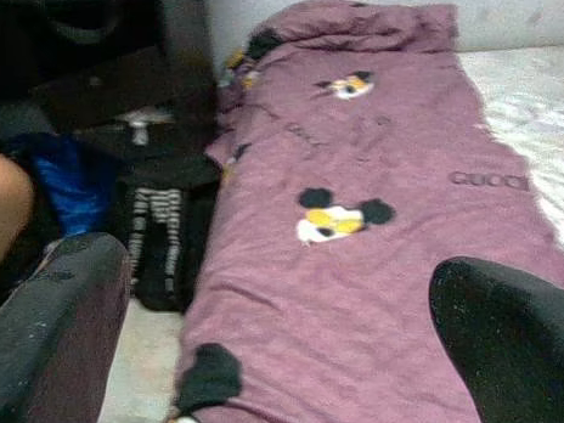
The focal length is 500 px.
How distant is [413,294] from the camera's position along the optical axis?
551 millimetres

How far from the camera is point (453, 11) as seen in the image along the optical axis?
117.2 centimetres

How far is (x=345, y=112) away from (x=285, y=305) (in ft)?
1.698

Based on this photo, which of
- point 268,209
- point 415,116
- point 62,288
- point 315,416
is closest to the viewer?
point 62,288

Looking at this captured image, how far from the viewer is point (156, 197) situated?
1.051 metres

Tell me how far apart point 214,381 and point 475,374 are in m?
0.418

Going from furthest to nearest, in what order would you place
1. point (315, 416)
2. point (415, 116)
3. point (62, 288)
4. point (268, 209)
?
point (415, 116) → point (268, 209) → point (315, 416) → point (62, 288)

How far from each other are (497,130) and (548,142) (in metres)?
0.086

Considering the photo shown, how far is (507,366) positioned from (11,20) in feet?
3.444

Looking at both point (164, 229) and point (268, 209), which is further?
point (164, 229)

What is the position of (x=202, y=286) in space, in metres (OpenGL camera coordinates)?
(-0.102, -0.096, -0.622)

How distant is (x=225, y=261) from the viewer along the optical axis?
63.4cm

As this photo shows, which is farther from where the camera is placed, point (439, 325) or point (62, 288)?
point (439, 325)

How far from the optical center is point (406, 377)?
18.04 inches

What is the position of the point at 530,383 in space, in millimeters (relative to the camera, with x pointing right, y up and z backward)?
(36, -25, -72)

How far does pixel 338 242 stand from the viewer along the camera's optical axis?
64.3 cm

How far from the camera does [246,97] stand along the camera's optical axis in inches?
46.95

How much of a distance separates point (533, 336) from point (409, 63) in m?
1.132

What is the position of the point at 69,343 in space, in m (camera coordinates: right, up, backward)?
(-0.029, -0.018, -0.065)

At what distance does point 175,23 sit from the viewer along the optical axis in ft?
3.260

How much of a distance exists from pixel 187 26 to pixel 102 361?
43.21 inches

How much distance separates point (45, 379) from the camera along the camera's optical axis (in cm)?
5.9

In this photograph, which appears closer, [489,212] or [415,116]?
[489,212]
